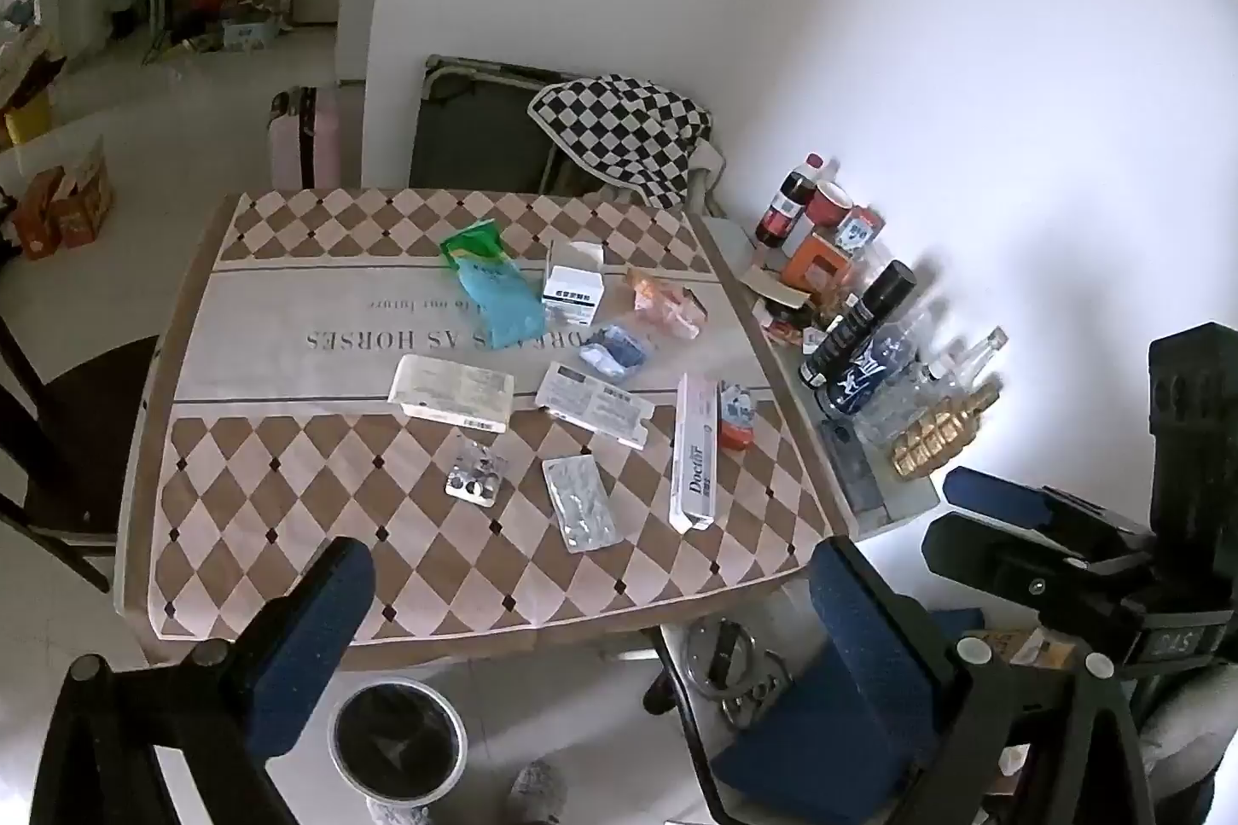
The table at (186, 490) — depth? 0.447 metres
What is the longest measurement of the leaflets at (450, 387)? 0.149 metres
Depth of the leaflets at (450, 387) from the viewer? 0.618 metres
In this picture, how far from the camera is the blue-green pouch at (502, 298)? 0.709 metres
How far are the leaflets at (450, 387) and the table at (186, 490) from each other? 0.348 metres
